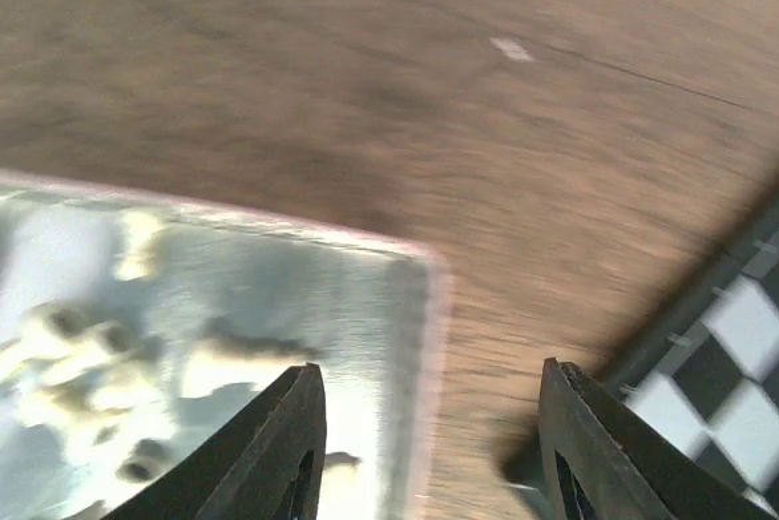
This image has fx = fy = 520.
The TCP must translate sideways to align with the cream-white rook near [108, 343], by 0.111 m to the left.
